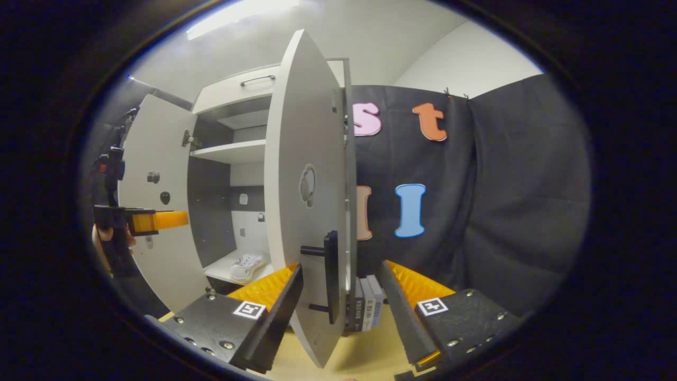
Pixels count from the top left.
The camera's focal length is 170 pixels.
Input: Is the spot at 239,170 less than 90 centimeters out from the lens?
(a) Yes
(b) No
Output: a
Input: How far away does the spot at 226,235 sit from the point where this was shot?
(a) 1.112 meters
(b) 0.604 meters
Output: b
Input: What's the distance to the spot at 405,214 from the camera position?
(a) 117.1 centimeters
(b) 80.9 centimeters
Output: b
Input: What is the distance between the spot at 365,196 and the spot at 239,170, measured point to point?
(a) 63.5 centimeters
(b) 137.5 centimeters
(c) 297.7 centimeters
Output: a
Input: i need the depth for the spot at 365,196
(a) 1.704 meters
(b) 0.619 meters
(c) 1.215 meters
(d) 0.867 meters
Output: d
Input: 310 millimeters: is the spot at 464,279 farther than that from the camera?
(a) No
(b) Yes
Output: b
